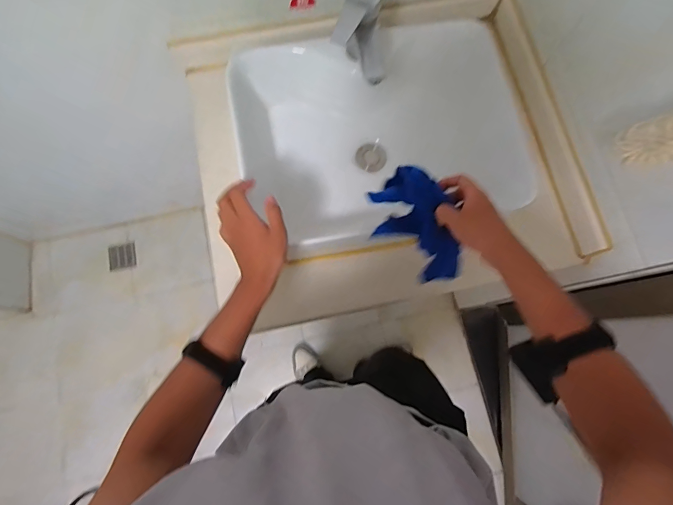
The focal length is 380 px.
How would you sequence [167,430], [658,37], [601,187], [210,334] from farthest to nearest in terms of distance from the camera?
[601,187] > [658,37] > [210,334] > [167,430]

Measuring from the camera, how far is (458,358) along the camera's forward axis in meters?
1.416

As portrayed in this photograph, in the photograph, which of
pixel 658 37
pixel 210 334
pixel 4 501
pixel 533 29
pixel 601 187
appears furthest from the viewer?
pixel 4 501

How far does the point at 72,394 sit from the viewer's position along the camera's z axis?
1376 millimetres

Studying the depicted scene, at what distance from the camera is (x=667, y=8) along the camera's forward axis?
0.507 m

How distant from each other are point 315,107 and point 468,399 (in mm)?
1205

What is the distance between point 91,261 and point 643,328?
174.2 cm

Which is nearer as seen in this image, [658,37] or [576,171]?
[658,37]

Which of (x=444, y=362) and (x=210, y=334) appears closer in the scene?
(x=210, y=334)

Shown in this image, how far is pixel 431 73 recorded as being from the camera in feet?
2.269

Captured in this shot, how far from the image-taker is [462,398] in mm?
1410

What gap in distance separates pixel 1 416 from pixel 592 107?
2.002 metres

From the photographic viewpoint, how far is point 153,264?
58.37 inches

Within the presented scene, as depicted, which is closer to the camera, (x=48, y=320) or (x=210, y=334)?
(x=210, y=334)

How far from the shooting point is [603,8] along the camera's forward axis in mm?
599

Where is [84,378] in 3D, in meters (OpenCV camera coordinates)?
(-0.932, 0.465, 1.387)

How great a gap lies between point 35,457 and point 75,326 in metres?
0.455

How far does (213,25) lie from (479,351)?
4.297 feet

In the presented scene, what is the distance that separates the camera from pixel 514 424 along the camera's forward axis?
1.278 m

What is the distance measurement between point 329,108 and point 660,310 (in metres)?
0.790

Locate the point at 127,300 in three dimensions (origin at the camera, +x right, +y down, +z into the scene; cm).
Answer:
(-81.6, 18.6, 146.5)

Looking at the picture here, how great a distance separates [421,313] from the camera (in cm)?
141.4

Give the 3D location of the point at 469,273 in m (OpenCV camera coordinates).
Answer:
(0.487, 0.077, 1.375)
